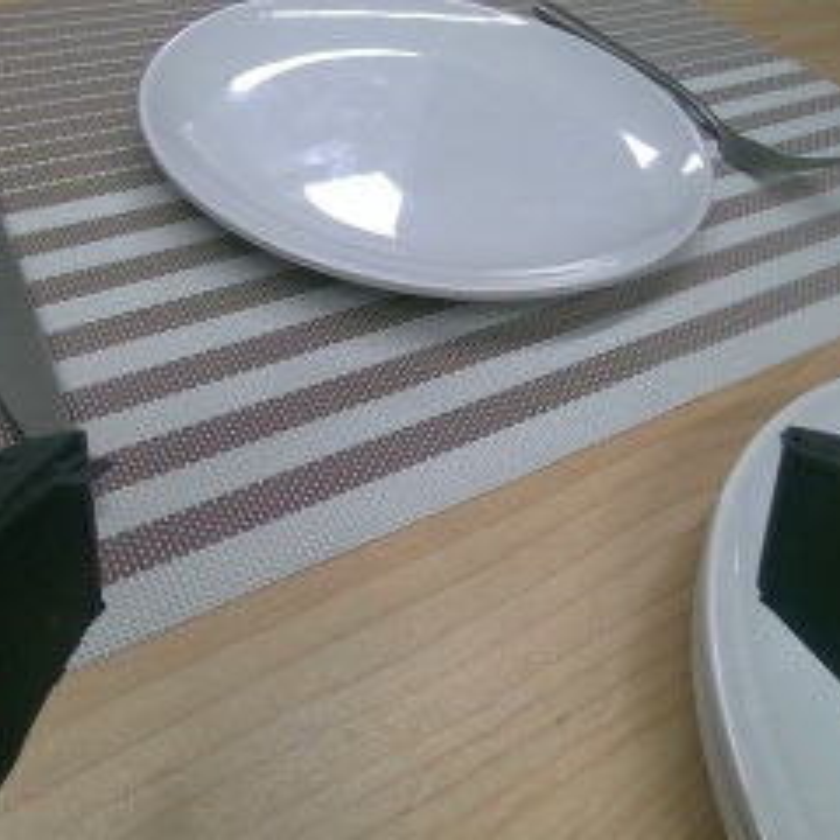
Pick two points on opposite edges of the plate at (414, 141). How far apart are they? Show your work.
Actual size ≈ 19.4 cm
Edge pixels: (152, 150), (705, 150)
Size in the image = 705 - 152 = 553 px
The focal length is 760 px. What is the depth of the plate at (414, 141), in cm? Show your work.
Depth = focal length · actual size / size in the image = 760 · 19.4 / 553 = 26.7 cm
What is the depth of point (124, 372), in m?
0.198
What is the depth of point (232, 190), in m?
0.234
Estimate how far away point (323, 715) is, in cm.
14.8
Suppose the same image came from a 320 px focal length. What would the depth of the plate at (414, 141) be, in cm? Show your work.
Depth = focal length · actual size / size in the image = 320 · 19.4 / 553 = 11.2 cm
